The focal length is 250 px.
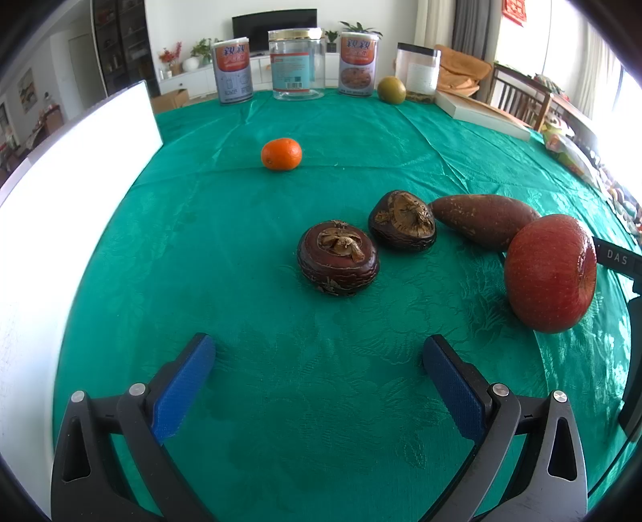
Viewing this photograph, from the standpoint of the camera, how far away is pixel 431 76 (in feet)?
1.037

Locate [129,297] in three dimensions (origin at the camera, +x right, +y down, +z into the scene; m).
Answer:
(-0.121, 0.021, 0.125)

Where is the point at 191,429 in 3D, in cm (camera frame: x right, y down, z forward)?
(-5.9, 7.6, 8.5)

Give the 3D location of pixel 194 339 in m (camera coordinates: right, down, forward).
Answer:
(-0.056, 0.034, 0.099)

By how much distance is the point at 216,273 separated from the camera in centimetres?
13.7

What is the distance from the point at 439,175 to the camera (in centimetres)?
20.2

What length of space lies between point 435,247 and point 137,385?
0.573 ft

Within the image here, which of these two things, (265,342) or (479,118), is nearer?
(265,342)

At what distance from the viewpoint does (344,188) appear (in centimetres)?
18.4

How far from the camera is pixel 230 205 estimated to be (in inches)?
6.80

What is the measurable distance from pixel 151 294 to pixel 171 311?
2.2 centimetres

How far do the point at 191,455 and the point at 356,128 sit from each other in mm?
322

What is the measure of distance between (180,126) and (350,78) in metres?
0.286

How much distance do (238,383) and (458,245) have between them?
0.158m

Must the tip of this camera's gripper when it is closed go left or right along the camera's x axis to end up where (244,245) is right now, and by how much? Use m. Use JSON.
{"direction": "left", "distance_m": 0.045}

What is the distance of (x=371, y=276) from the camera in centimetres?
12.0

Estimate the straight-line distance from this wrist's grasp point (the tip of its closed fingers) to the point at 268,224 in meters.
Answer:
0.076

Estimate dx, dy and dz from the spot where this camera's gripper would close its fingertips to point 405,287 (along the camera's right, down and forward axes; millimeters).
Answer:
(49, -23, 1)

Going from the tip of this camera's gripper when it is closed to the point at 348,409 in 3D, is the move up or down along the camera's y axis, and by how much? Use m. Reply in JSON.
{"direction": "down", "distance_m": 0.028}

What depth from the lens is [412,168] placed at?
20.6cm

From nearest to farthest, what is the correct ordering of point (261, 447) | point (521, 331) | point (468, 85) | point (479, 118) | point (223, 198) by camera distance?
point (261, 447) → point (521, 331) → point (223, 198) → point (479, 118) → point (468, 85)

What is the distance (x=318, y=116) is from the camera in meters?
0.283

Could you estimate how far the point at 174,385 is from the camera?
7.0cm

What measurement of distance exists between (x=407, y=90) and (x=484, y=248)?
1.220 ft

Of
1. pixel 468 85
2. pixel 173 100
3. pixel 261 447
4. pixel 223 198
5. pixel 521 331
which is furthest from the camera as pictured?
pixel 173 100

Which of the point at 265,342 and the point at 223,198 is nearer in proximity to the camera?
the point at 265,342

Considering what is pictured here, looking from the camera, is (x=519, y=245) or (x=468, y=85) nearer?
(x=519, y=245)
